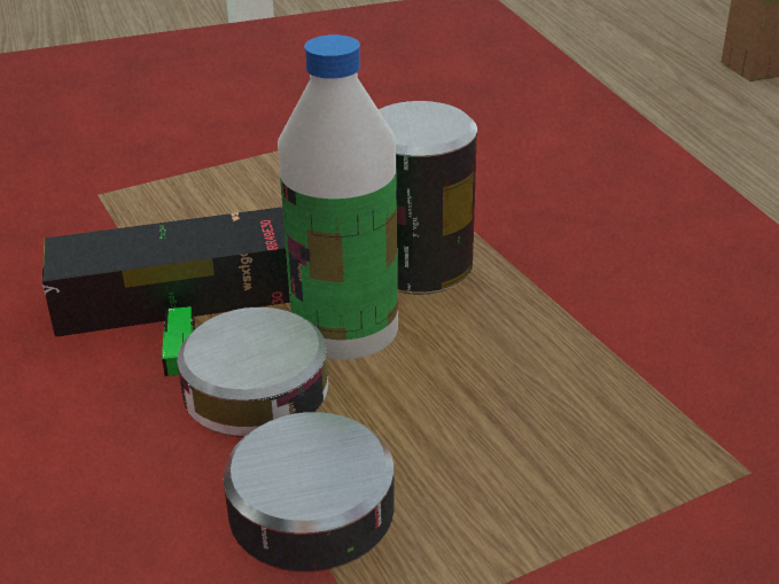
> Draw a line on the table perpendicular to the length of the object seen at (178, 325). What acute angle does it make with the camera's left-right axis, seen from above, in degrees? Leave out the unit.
7
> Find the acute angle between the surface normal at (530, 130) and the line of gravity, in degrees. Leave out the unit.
0
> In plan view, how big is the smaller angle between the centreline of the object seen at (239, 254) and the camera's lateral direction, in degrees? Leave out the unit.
13
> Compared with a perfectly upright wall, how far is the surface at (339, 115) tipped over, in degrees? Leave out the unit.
29
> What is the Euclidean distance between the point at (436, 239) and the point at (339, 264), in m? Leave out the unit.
0.092
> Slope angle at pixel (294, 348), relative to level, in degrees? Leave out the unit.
0
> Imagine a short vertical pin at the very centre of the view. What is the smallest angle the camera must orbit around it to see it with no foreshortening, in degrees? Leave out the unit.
35
